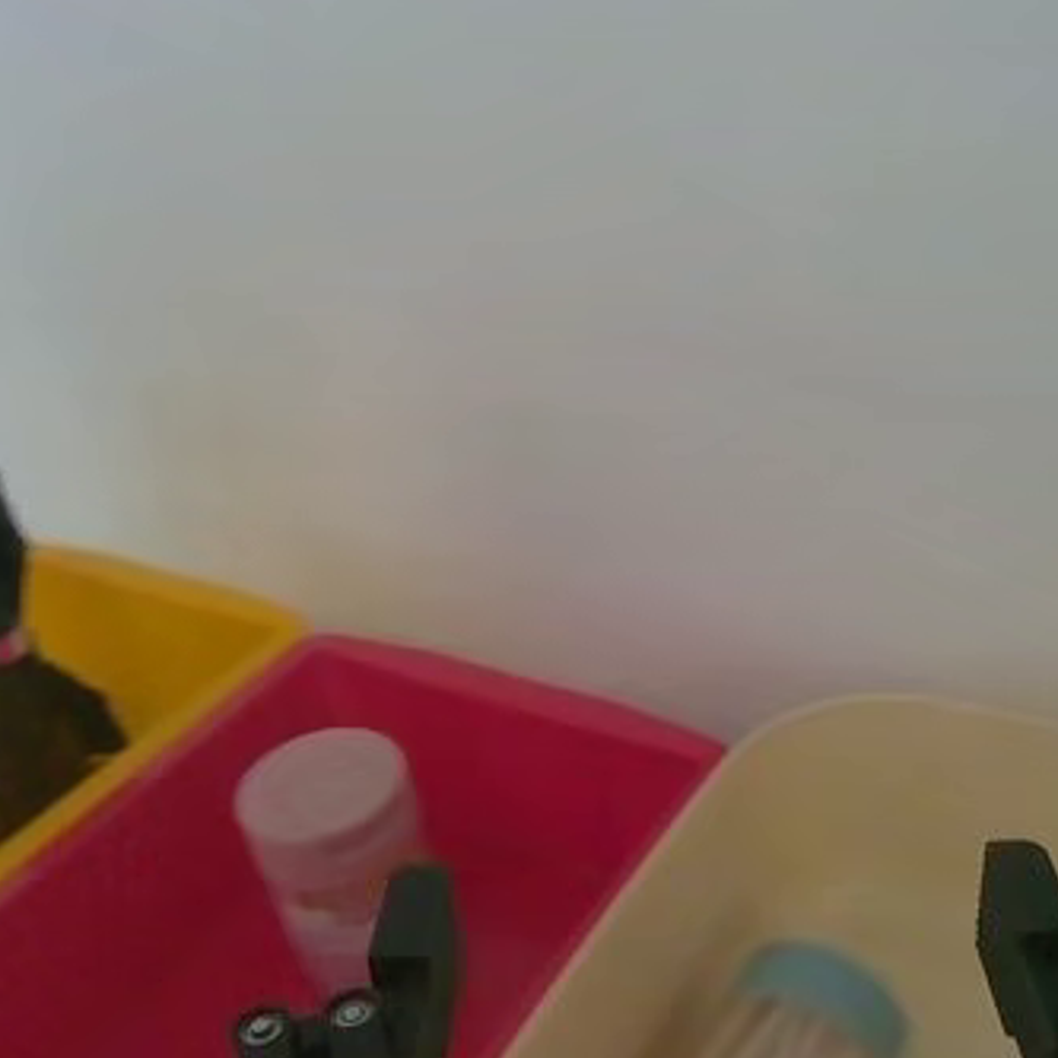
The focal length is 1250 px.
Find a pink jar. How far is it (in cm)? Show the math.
Position in the image: (328, 814)
Endpoints: (270, 886), (418, 821)
Size in the image = sqrt((418 - 270)**2 + (886 - 821)**2) = 162 px
Physical size ~ 4.5 cm
Depth = focal length * physical size / size in the image = 1250 * 4.5 / 162 = 34.7 cm
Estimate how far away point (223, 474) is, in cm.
55.2
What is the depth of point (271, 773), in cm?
36.9
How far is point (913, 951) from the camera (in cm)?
39.5
